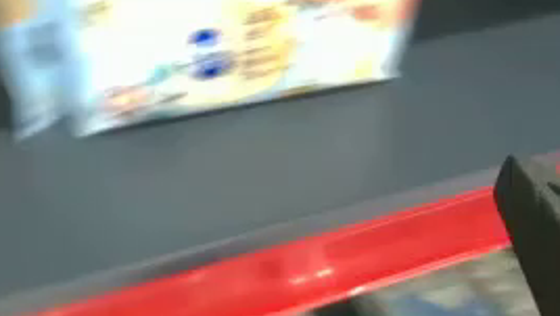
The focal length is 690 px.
Q: I want to know how far the white wipes pack at (220, 7) is from the camera. [m]
A: 0.384 meters
Q: Of the spot at pixel (247, 105) and the spot at pixel (118, 227), which lies nearer to the camera?
A: The spot at pixel (118, 227)
Q: The spot at pixel (283, 170) — depth? [m]
A: 0.388 meters
Q: what is distance of the spot at pixel (335, 271) to the camera
[m]
A: 0.366 meters
Q: From where this photo was taken, how far away is the spot at pixel (421, 124)? [m]
A: 0.429 meters
Q: What's the z-distance of the spot at pixel (262, 258) from the camera? [m]
A: 0.350 meters
Q: depth of the spot at pixel (510, 13)
[m]
A: 0.551 meters
